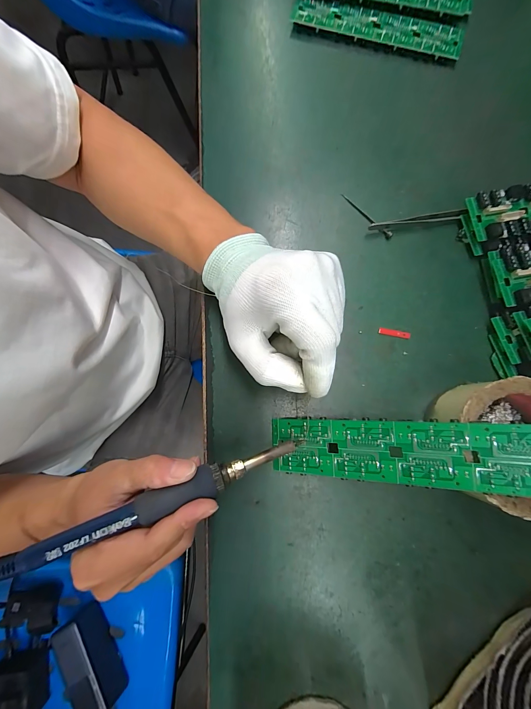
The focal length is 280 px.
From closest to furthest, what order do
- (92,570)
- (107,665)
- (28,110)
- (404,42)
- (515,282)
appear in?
(92,570), (28,110), (515,282), (404,42), (107,665)

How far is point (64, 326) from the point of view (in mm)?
241

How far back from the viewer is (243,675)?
0.208m

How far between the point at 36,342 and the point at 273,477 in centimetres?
21.4

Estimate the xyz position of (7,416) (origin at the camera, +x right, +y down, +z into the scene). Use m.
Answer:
(-0.192, 0.046, 0.211)

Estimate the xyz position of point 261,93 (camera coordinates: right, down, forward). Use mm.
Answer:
(-4, -275, 300)

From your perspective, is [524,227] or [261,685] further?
[524,227]

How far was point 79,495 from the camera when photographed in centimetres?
20.8

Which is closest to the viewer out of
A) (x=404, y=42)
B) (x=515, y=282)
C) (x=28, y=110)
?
(x=28, y=110)

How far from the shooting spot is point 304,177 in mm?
286

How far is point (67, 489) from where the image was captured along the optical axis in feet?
0.734

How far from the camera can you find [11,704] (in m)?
0.425

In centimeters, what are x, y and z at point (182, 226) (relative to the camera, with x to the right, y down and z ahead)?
(-6.5, -10.0, 22.1)

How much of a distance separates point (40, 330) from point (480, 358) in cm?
36.3

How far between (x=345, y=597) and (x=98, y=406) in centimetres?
31.1

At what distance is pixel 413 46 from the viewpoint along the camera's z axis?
303mm

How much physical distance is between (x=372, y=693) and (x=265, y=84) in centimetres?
54.2

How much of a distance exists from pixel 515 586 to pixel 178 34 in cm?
119.7

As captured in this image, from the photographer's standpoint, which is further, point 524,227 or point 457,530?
point 524,227

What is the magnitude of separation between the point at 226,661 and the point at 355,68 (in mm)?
559

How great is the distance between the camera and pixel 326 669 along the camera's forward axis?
20.9 cm

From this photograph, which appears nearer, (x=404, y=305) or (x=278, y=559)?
(x=278, y=559)

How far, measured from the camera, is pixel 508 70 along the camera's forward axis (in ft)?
1.025
